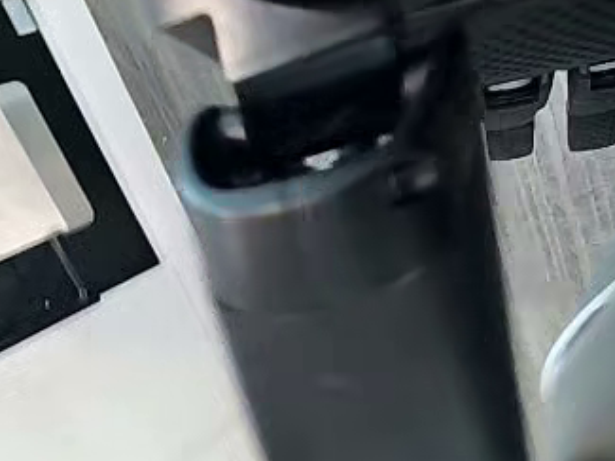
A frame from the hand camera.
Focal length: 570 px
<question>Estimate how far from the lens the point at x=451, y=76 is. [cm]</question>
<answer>5.0 cm</answer>
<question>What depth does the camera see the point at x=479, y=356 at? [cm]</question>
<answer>5.0 cm</answer>
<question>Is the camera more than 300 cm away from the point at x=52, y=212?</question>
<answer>No</answer>
